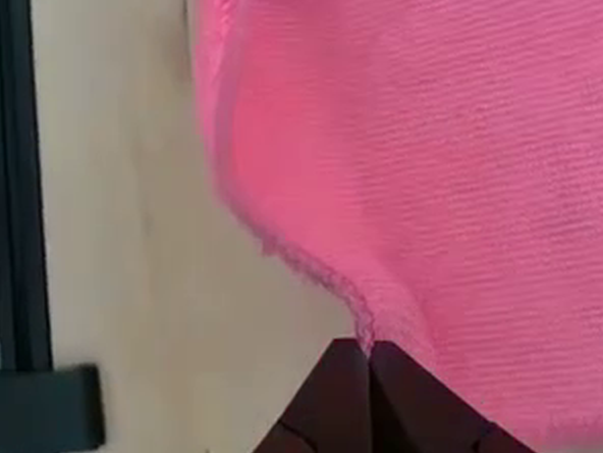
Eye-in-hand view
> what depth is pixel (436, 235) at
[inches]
6.2 in
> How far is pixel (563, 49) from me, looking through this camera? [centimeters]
15.0 cm
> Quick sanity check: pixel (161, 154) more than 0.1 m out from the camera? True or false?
true
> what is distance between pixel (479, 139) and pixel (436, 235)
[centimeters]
2.5 cm
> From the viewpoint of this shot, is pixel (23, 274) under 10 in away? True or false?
true
